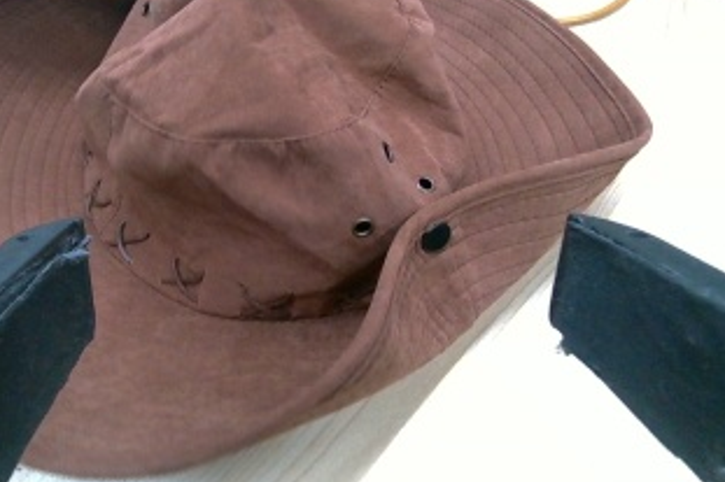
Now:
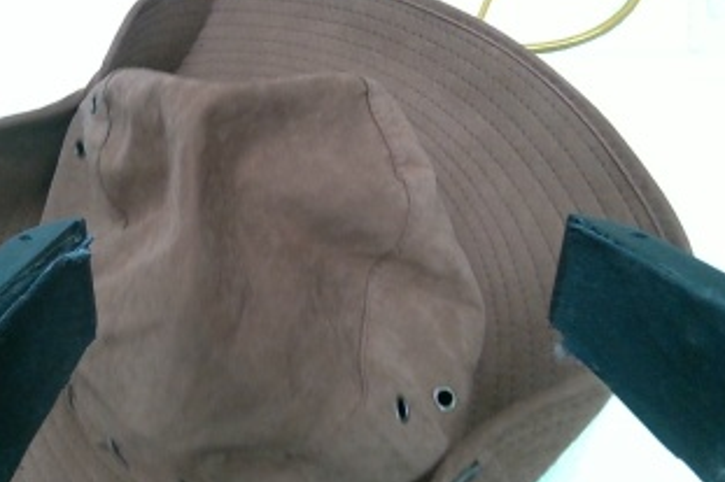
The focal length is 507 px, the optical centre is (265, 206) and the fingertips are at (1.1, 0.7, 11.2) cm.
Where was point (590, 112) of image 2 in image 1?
[573, 40]
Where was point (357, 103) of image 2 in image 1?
out of view
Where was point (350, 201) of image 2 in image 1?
[362, 13]
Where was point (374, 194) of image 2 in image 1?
[381, 15]
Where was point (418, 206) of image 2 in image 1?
[417, 30]
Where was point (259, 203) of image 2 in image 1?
out of view
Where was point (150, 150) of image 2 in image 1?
out of view
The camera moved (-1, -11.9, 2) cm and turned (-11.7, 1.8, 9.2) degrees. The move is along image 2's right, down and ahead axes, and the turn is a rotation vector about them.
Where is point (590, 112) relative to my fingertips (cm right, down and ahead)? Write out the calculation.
In image 1: (573, 40)
Lens distortion: small
Corrected for the turn = (573, 40) rotated by (11.7, -1.8, -9.2) degrees = (541, -132)
Disparity in y = -132 - 112 = -244 px
Pixels from centre = -132 - 206 = -338 px
Depth = (focal length * move down - pixels from centre * move ahead) / disparity = (507 * (-11.9) - (-338) * 2) / (-244) = (-6033.3 - (-676)) / (-244) = -5357.3 / (-244) = 22.0 cm
Right of the camera ~ 14.3 cm
Down from the camera ~ -4.1 cm
From the fingertips = (right, down, depth) - fingertips = (14.3, -4.1, 22.0) - (1.1, 0.7, 11.2) = (13.2, -4.8, 10.8) cm
Between the fingers? no
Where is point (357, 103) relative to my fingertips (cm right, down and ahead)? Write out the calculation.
In image 1: out of view, so can't triangulate
Depth by eye ~ 17.4 cm
Right of the camera = (x - centre x) * depth / focal length = (357 - 265) * 17.4 / 507 = 3.2 cm
Down from the camera = (y - centre y) * depth / focal length = (103 - 206) * 17.4 / 507 = -3.5 cm
From the fingertips = (right, down, depth) - fingertips = (3.2, -3.5, 17.4) - (1.1, 0.7, 11.2) = (2.1, -4.2, 6.2) cm
Between the fingers? no
